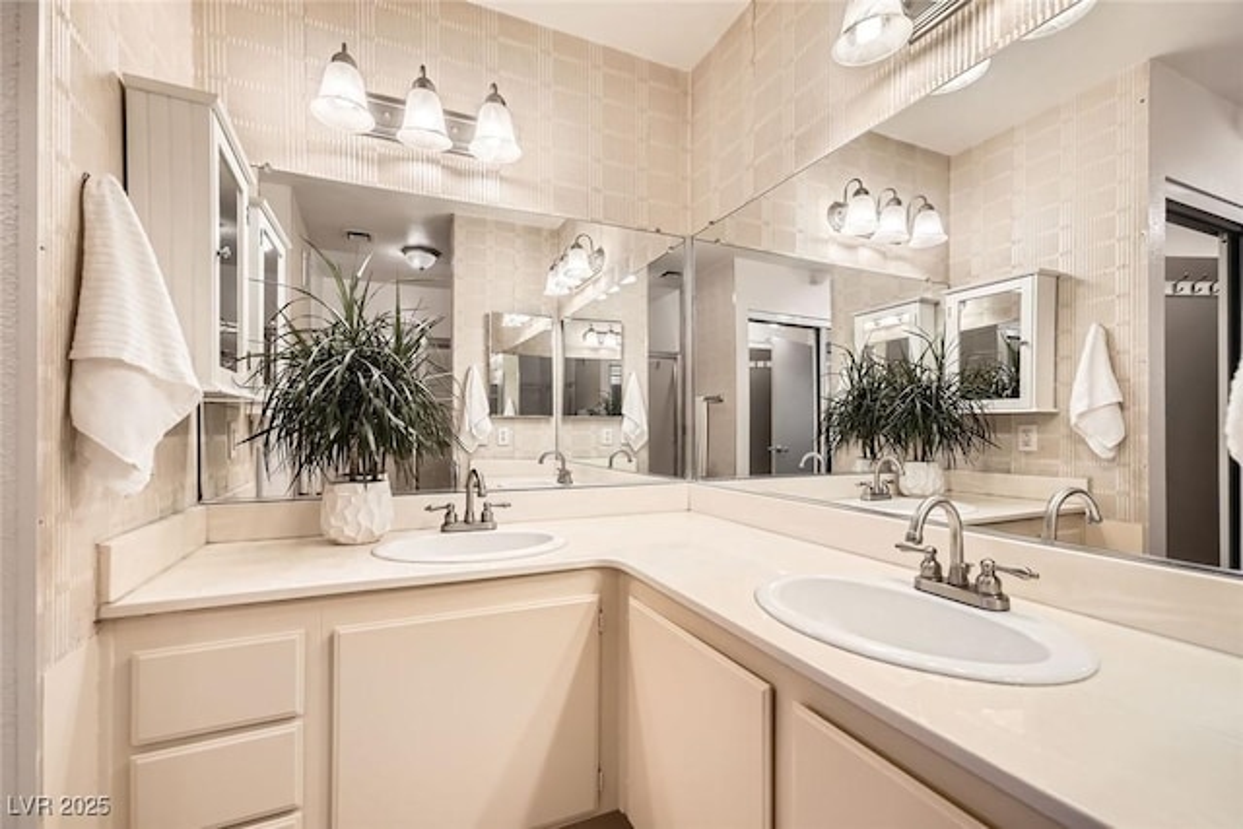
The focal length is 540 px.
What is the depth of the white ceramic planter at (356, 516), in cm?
145.9
